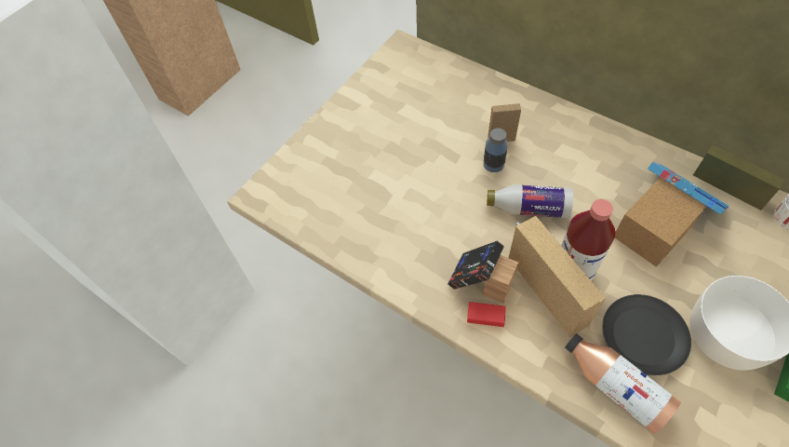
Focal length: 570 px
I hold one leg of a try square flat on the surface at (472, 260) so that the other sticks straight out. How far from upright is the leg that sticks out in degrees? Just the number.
57

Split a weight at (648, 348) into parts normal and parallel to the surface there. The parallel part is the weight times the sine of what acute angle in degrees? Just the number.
0

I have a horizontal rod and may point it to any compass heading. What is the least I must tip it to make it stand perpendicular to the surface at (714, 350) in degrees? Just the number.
5

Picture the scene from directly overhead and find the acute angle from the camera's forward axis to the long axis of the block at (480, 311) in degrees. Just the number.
76

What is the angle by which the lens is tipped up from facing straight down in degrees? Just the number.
32

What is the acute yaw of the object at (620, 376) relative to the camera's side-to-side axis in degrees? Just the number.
45

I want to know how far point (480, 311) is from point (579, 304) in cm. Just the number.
16.8

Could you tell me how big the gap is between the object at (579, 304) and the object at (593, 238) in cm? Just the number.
0.5

